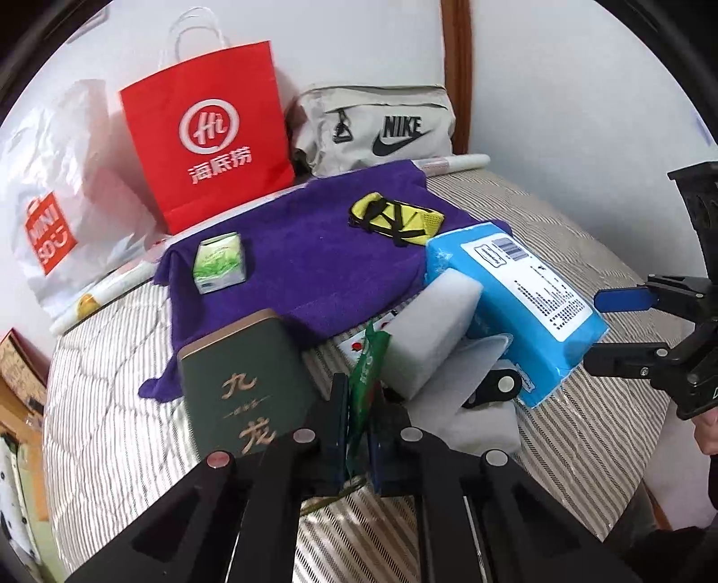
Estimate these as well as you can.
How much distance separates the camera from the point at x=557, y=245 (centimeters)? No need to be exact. about 32 centimeters
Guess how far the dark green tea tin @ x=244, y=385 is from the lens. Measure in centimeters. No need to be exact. about 14 centimeters
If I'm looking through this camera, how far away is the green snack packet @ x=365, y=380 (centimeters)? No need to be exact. about 10 centimeters
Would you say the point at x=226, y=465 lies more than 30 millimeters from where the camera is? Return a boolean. true
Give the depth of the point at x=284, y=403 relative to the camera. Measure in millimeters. about 130 millimeters
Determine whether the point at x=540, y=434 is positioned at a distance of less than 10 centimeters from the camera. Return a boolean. false
